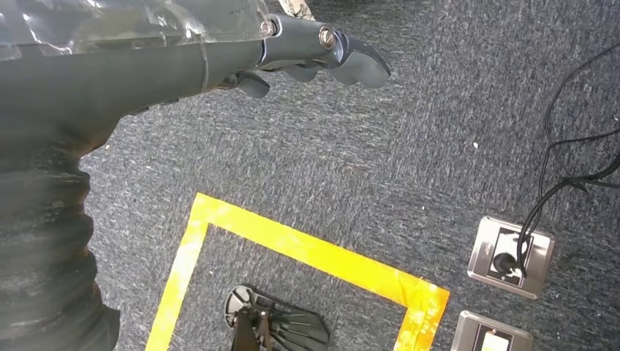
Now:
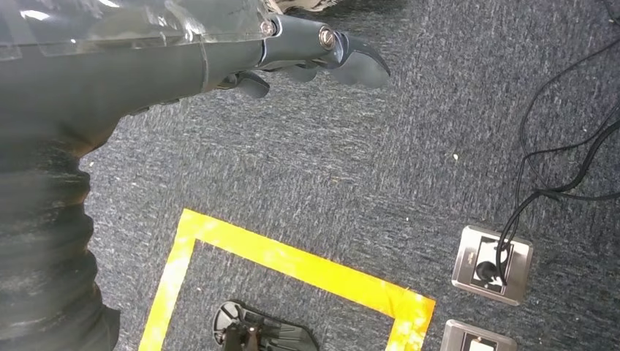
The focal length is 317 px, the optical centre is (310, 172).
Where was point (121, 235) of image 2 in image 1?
[135, 218]
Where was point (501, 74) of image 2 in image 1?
[527, 60]
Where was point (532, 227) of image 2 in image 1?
[554, 220]
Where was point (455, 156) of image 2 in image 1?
[475, 144]
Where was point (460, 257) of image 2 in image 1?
[477, 248]
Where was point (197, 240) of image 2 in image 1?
[209, 224]
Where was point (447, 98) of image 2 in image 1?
[468, 84]
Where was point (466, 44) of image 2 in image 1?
[491, 27]
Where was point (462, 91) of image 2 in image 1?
[485, 77]
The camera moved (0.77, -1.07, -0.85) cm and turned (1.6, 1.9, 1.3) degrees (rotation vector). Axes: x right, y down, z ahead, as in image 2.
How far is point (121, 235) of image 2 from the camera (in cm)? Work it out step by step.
Same point in image 1: (135, 218)
Lens distortion: small
Corrected for the turn = (135, 218) rotated by (-1.6, -1.9, -1.3) degrees = (121, 232)
Disparity in y = 232 - 235 = -3 px, too small to triangulate
Depth by eye ≈ 82.1 cm
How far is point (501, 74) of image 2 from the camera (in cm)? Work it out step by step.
Same point in image 1: (527, 60)
Lens distortion: small
Corrected for the turn = (527, 60) rotated by (-1.6, -1.9, -1.3) degrees = (508, 68)
Disparity in x = 508 - 501 = 7 px, too small to triangulate
Depth by eye ≈ 61.8 cm
